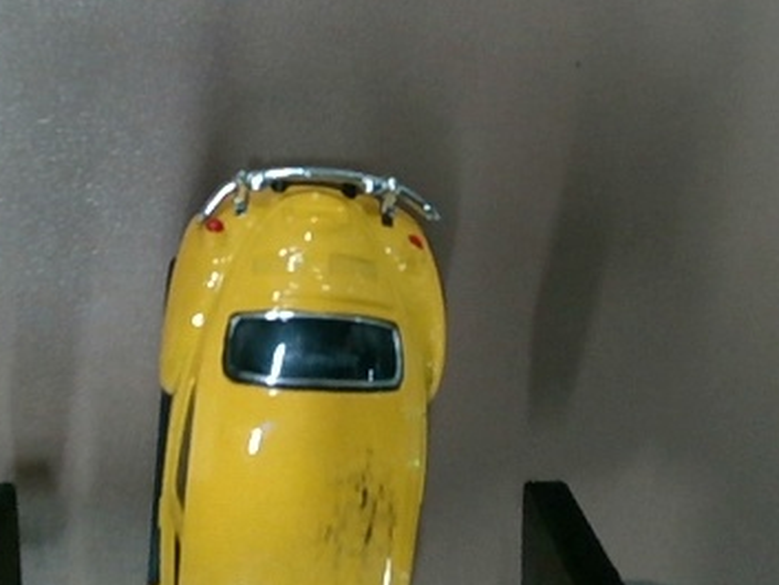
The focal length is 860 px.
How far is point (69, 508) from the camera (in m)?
0.153
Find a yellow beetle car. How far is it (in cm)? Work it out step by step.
Location: (303, 318)
Endpoints: (159, 425), (425, 448)
Apparent span = sqrt((425 - 159)**2 + (448 - 425)**2) = 267 px
True span ~ 4.1 cm
Distance from the camera = focal length * true span / apparent span = 860 * 4.1 / 267 = 13.2 cm
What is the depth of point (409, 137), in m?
0.151
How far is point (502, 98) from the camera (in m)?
0.152
